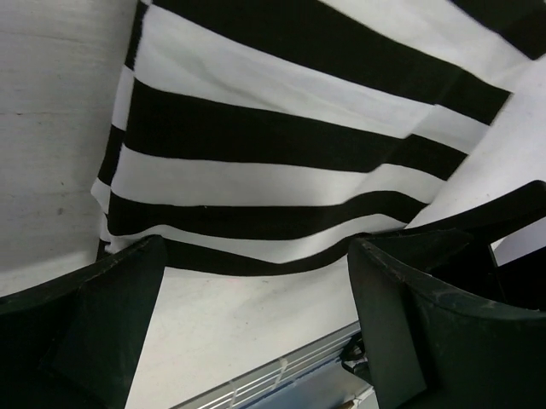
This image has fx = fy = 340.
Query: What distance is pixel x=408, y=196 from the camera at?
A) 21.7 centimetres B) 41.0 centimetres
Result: A
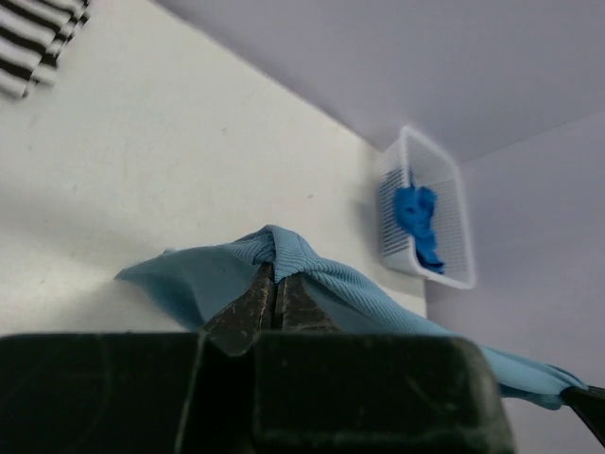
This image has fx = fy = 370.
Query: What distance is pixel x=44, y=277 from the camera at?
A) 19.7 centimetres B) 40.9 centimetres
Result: B
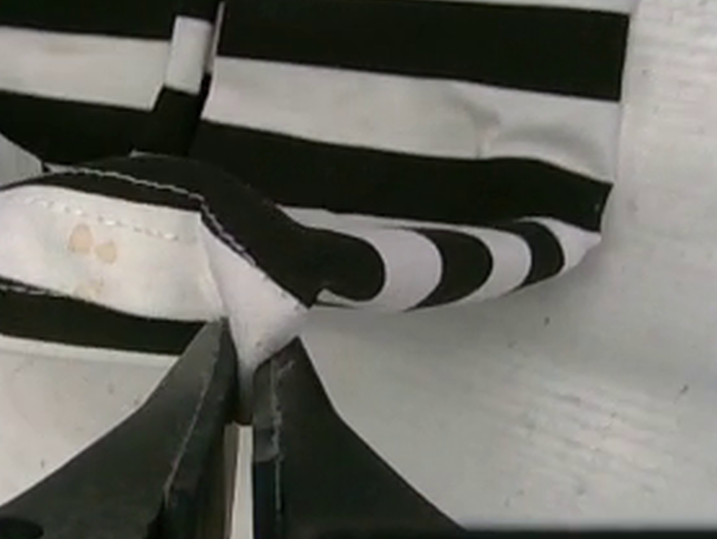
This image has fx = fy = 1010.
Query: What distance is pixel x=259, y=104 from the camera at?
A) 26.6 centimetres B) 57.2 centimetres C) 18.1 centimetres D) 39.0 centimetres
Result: A
